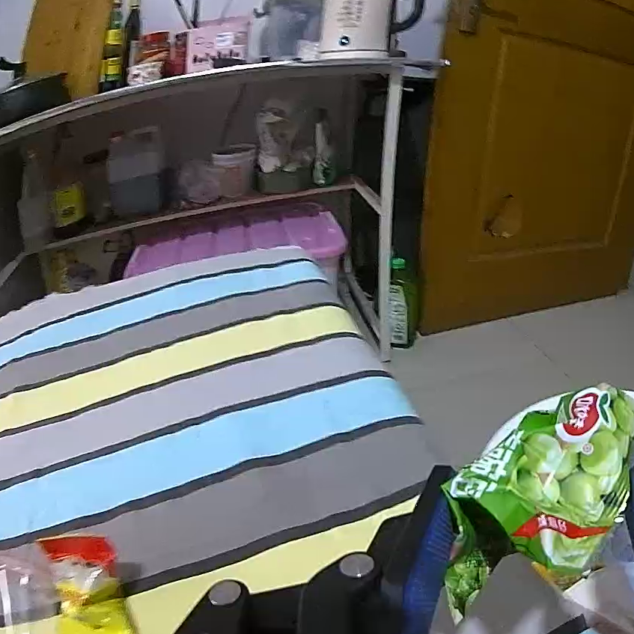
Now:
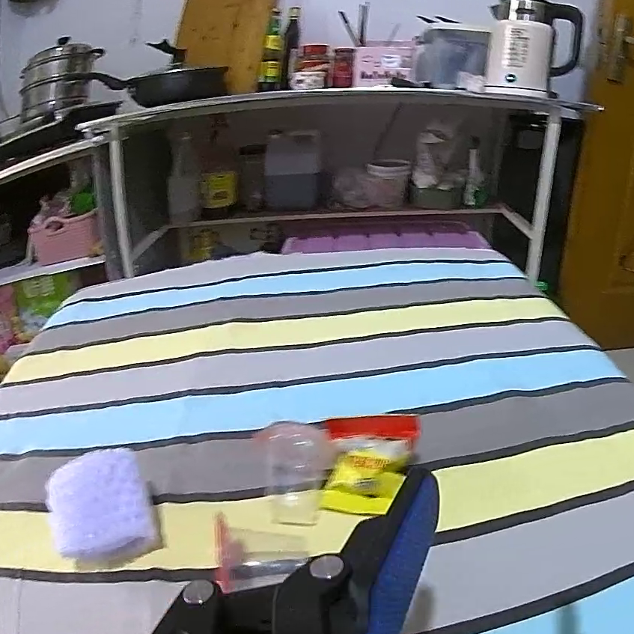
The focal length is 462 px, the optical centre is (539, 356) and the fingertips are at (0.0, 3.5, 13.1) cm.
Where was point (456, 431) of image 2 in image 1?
[184, 528]
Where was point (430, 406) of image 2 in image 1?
[162, 491]
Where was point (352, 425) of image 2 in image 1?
[62, 545]
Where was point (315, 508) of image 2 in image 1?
out of view
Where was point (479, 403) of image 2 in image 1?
[214, 482]
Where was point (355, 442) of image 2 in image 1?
[63, 569]
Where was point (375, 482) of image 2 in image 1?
[89, 615]
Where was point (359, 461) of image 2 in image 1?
[64, 594]
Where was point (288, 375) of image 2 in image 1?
[47, 459]
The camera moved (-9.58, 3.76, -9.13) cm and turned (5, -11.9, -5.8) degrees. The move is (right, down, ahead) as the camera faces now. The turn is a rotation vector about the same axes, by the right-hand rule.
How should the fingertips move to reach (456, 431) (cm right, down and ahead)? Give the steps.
Match in image 1: (184, 528)
Lens distortion: too large to triangulate
Depth ≈ 28.6 cm
Right of the camera = (x − centre x) × depth ÷ focal length = (456 − 539) × 28.6 ÷ 462 = -5.1 cm
Down from the camera = (y − centre y) × depth ÷ focal length = (431 − 356) × 28.6 ÷ 462 = 4.6 cm
Offset = (right, down, depth) − fingertips = (-5.1, 4.6, 28.6) − (0.0, 3.5, 13.1) = (-5.1, 1.1, 15.5) cm
Would closing now pinch that exact spot? no
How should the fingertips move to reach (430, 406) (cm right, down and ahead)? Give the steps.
Match in image 1: (162, 491)
Lens distortion: too large to triangulate
Depth ≈ 30.2 cm
Right of the camera ≈ -7.3 cm
Down from the camera ≈ 3.3 cm
Offset = (right, down, depth) − fingertips = (-7.3, 3.3, 30.2) − (0.0, 3.5, 13.1) = (-7.3, -0.2, 17.1) cm
Would closing now pinch that exact spot? no
